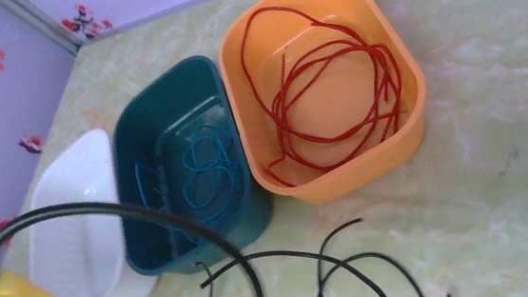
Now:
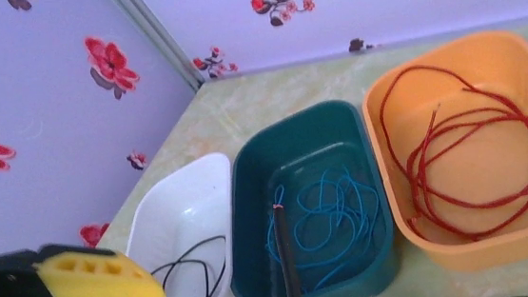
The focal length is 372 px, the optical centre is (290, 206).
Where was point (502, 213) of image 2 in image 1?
[352, 142]
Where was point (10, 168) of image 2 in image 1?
out of view
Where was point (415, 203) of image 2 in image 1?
[281, 146]
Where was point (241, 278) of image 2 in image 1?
[135, 250]
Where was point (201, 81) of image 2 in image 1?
[78, 44]
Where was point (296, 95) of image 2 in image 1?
[171, 49]
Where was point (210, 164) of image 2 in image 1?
[94, 140]
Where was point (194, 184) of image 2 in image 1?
[85, 163]
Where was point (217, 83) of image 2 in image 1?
[94, 45]
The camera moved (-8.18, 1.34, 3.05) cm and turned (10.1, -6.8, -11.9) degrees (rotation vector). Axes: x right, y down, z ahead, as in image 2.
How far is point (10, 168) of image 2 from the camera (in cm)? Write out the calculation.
Match in image 1: out of view, so can't triangulate
Estimated depth ≈ 59.8 cm
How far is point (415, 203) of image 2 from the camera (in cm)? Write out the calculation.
Match in image 1: (281, 146)
Lens distortion: small
With the camera's turn undone = (281, 146) rotated by (-10.1, 6.8, 11.9) degrees = (331, 216)
Shift in x = 331 - 415 = -84 px
Pixels from centre = 331 - 290 = 41 px
Depth = (focal length · move right - pixels from centre · move ahead) / shift = (372 · (-8.18) - 41 · 3.05) / (-84) = (-3042.96 - 125.05) / (-84) = -3168.01 / (-84) = 37.7 cm
